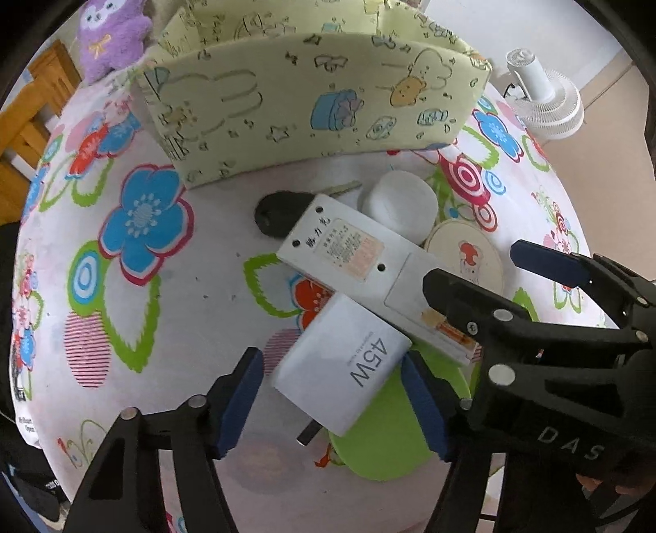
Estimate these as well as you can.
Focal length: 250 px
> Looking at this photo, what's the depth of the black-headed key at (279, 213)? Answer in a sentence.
It's roughly 0.146 m from the lens.
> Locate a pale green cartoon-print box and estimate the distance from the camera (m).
(311, 98), 0.101 m
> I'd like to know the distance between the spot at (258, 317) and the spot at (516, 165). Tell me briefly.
Roughly 0.310 m in a straight line.
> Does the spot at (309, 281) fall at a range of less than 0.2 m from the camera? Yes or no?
yes
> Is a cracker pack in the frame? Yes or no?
no
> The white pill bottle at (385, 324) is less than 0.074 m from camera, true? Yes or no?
I don't see a white pill bottle.
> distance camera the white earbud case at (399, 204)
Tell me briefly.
Around 0.146 m.
